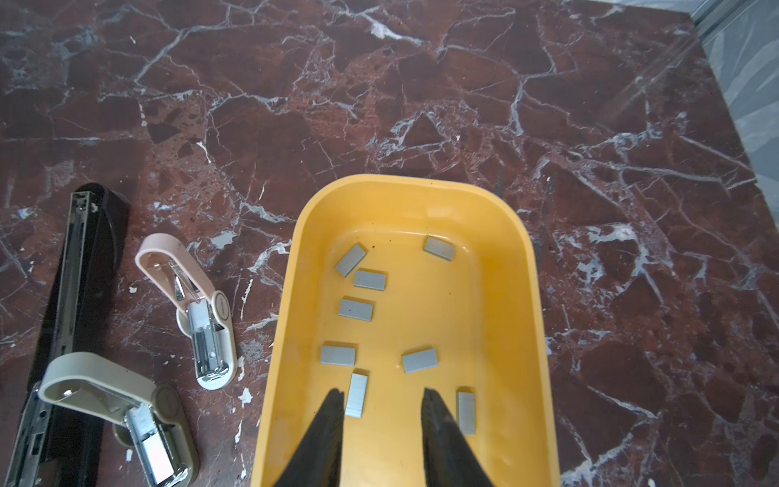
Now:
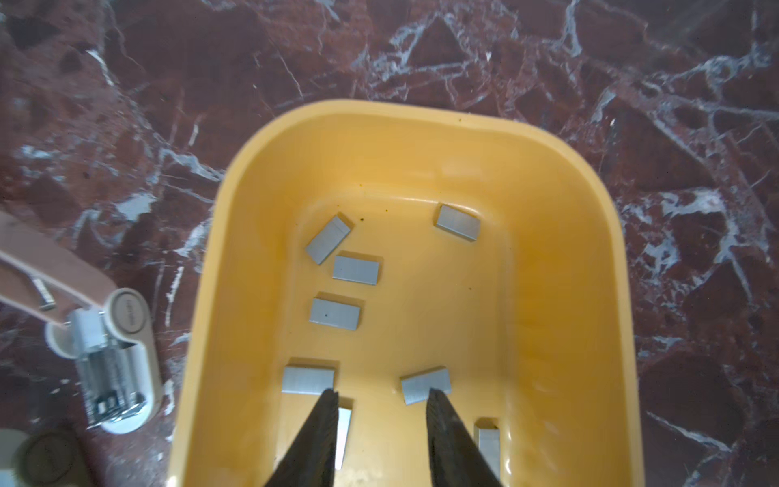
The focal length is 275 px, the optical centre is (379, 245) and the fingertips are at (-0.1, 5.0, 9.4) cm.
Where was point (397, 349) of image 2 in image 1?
[399, 335]
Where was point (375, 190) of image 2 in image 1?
[382, 227]
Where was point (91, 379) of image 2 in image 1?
[197, 351]
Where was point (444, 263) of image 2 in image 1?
[431, 276]
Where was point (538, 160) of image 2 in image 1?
[485, 208]
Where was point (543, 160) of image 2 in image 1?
[488, 208]
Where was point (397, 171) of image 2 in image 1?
[396, 214]
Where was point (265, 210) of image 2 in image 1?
[314, 239]
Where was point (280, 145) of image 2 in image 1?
[325, 202]
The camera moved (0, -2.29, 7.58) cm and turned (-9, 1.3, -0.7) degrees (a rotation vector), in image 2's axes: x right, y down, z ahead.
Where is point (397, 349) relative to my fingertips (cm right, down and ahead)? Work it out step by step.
Same point in image 1: (399, 335)
Lens distortion: small
Without the rotation = (399, 335) rotated by (9, -1.3, 0.7) degrees = (391, 289)
Shift in y = 289 - 349 = -60 px
Pixels from centre = 289 - 245 = 44 px
Depth = (focal length * move down - pixels from centre * move ahead) / shift = (275 * (-2.29) - 44 * 7.58) / (-60) = (-629.75 - 333.52) / (-60) = -963.27 / (-60) = 16.1 cm
Right of the camera ~ 1.1 cm
Down from the camera ~ 5.7 cm
Offset = (right, down, depth) - fingertips = (1.1, 5.7, 16.1) - (-0.1, 5.0, 9.4) = (1.2, 0.7, 6.7) cm
Would closing now pinch that exact spot? no
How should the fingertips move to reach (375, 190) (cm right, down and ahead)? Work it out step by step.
Same point in image 1: (382, 227)
Lens distortion: small
Without the rotation = (382, 227) rotated by (9, -1.3, 0.7) degrees = (376, 183)
Shift in y = 183 - 190 = -7 px, too small to triangulate
Depth by eye ~ 17.0 cm
Right of the camera ~ -0.3 cm
Down from the camera ~ -3.1 cm
Offset = (right, down, depth) - fingertips = (-0.3, -3.1, 17.0) - (-0.1, 5.0, 9.4) = (-0.2, -8.1, 7.6) cm
Would closing now pinch that exact spot? no
